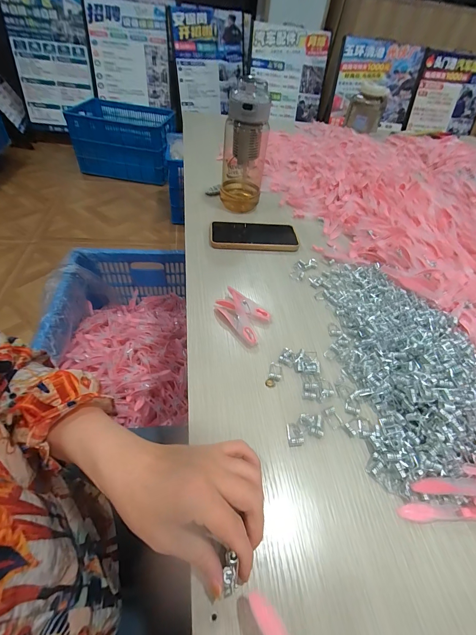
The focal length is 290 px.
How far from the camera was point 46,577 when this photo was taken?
0.231 m

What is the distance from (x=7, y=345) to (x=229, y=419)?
0.818 feet

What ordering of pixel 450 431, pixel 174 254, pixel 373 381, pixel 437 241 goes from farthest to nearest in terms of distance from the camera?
pixel 174 254
pixel 437 241
pixel 373 381
pixel 450 431

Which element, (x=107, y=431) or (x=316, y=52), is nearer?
(x=107, y=431)

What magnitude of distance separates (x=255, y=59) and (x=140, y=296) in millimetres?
2075

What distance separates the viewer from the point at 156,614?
0.358 metres

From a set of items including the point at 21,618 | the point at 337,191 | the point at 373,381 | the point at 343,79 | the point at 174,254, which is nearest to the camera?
the point at 21,618

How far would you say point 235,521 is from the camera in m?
0.218

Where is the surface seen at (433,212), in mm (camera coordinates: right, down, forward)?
(392, -210, 588)

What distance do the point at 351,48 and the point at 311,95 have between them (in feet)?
1.157

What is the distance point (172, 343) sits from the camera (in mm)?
850

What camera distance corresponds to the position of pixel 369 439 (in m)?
0.305

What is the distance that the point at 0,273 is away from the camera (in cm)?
143.8

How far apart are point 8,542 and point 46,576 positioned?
5.3 cm

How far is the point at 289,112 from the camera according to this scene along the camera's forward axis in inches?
86.80

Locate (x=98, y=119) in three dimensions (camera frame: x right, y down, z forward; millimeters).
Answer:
(-992, -1408, 2091)

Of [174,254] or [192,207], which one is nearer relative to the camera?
[192,207]

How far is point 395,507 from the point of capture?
0.269 meters

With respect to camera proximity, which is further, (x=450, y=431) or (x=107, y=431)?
(x=450, y=431)

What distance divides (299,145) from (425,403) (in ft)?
2.674

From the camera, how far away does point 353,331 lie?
0.401m

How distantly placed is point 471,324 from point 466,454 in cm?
19.5

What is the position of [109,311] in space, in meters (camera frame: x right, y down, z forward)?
(-0.450, -0.021, 1.025)
